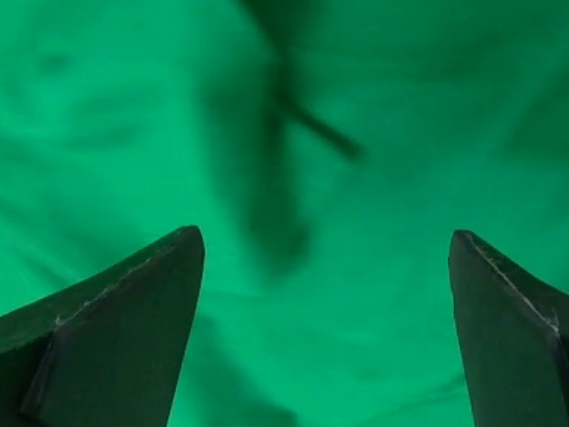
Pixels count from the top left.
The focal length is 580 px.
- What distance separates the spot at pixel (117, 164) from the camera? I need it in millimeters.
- The camera is 215 millimeters from the spot at pixel (117, 164).
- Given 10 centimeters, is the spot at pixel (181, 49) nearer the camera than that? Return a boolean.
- false
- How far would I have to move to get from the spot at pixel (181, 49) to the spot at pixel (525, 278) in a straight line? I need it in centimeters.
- Roughly 12.3 centimeters in a straight line.
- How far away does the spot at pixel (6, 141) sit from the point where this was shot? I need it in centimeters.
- Looks like 22.5 centimeters.
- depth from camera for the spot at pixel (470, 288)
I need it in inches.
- I'd estimate 4.7 inches.
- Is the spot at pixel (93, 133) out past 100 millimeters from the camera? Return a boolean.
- true
